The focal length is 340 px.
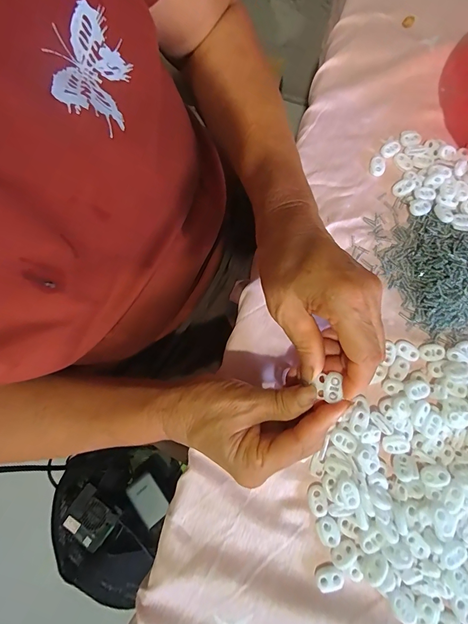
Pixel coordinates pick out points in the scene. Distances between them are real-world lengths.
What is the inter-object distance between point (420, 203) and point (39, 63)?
324 millimetres

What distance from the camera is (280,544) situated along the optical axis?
0.972ft

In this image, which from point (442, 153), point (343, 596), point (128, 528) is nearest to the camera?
point (343, 596)

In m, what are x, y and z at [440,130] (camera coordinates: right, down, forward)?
(0.225, -0.198, 0.338)

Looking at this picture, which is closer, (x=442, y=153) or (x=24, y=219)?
(x=24, y=219)

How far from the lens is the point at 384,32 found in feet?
1.20

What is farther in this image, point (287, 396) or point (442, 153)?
point (442, 153)

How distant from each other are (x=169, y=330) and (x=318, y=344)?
0.20 m

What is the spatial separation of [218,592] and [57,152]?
0.33 metres

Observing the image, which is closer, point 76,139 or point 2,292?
point 76,139

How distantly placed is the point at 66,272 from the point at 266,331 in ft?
0.57

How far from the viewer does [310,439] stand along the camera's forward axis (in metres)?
0.24

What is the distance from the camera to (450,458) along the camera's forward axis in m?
0.29

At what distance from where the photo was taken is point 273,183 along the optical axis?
0.795ft

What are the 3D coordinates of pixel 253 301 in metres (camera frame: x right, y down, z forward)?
(0.020, -0.012, 0.329)

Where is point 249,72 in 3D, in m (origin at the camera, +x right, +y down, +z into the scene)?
(0.014, -0.203, 0.270)

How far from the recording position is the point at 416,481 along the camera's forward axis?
284 mm

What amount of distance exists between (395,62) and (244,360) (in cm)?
37.7

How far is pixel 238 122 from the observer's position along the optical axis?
25.9 cm

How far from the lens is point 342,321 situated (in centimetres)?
20.9

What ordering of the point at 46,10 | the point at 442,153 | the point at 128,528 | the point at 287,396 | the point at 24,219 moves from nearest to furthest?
the point at 46,10 → the point at 24,219 → the point at 287,396 → the point at 442,153 → the point at 128,528

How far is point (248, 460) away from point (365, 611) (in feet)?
0.54

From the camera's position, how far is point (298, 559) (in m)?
0.29
